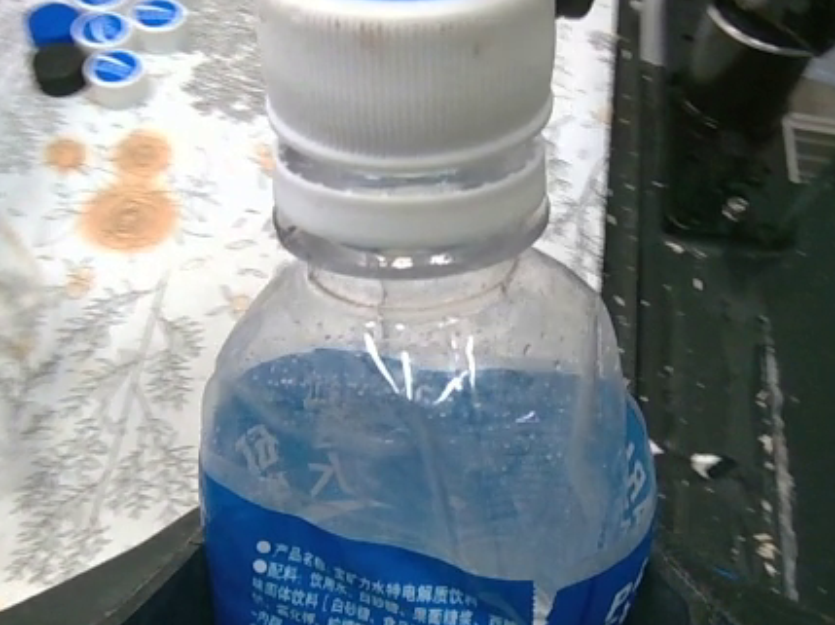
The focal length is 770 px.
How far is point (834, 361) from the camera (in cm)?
37.0
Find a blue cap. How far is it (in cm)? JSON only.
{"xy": [47, 20], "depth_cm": 41.6}
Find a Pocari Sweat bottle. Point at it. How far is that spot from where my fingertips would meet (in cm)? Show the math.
Where the fingertips would meet: at (425, 508), depth ~ 14.9 cm
Pocari Sweat bottle: at (429, 477), depth ~ 9.1 cm
Ahead = object depth - fingertip depth = 9.1 - 14.9 = -5.8 cm
Right of the fingertips ~ 0.1 cm
Down from the fingertips ~ -1.1 cm
Total distance = sqrt(ahead**2 + right**2 + down**2) = sqrt((-5.8)**2 + 0.1**2 + (-1.1)**2) = 5.9 cm
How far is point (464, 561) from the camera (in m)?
0.092
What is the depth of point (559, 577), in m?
0.093
